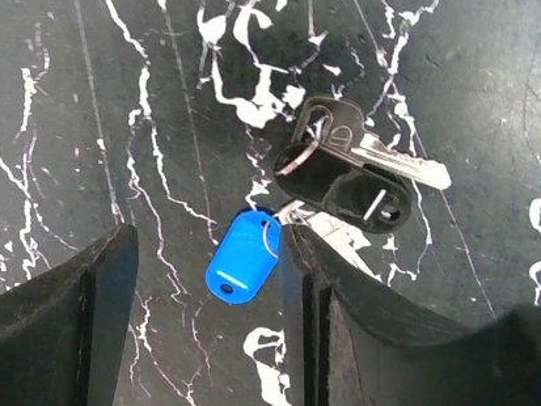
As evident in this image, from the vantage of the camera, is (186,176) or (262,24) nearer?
(262,24)

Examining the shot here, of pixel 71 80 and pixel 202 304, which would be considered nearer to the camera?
pixel 71 80

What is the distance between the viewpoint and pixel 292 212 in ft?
0.626

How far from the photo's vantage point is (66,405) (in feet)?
0.264

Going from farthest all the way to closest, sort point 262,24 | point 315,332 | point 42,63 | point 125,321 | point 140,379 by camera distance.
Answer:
point 140,379, point 42,63, point 262,24, point 125,321, point 315,332

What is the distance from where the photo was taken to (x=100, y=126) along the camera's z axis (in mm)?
192

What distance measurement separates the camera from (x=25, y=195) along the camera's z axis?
21.9 centimetres

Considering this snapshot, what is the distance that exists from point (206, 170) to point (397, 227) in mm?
71

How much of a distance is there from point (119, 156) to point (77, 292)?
0.115 meters

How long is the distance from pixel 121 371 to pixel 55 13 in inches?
6.97

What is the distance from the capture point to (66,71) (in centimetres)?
18.4

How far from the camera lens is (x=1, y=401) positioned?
0.186 ft

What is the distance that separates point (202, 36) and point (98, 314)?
102mm

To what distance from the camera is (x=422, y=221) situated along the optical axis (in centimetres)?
18.1

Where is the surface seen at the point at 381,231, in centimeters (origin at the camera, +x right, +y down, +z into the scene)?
(3.8, 1.0, 18.3)

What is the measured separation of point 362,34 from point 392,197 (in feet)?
0.178

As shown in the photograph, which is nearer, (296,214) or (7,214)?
(296,214)

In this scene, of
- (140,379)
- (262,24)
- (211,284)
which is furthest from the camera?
(140,379)

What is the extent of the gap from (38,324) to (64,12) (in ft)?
0.442

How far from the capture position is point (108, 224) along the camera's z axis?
21.6 centimetres

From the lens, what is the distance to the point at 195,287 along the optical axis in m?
0.222

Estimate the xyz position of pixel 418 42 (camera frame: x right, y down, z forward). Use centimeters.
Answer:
(4.4, -4.7, 15.2)

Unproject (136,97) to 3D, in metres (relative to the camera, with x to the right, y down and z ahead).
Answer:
(-0.048, -0.038, 0.182)
